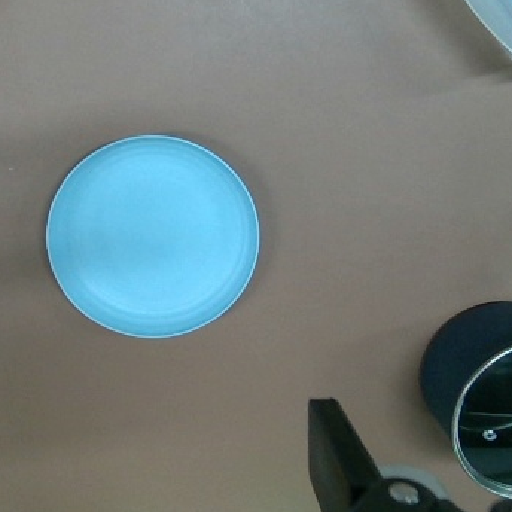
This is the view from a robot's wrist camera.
the blue plate @ (154, 219) from gripper fingertips: 399mm
